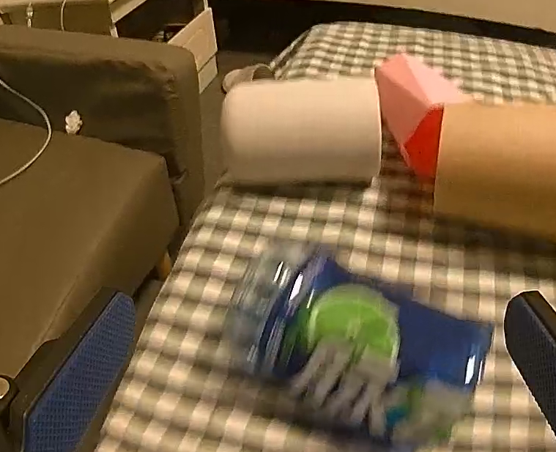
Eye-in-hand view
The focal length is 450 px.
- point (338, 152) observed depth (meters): 0.282
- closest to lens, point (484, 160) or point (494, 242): point (484, 160)
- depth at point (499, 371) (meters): 0.216
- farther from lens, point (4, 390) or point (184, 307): point (184, 307)
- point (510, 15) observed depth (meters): 1.011
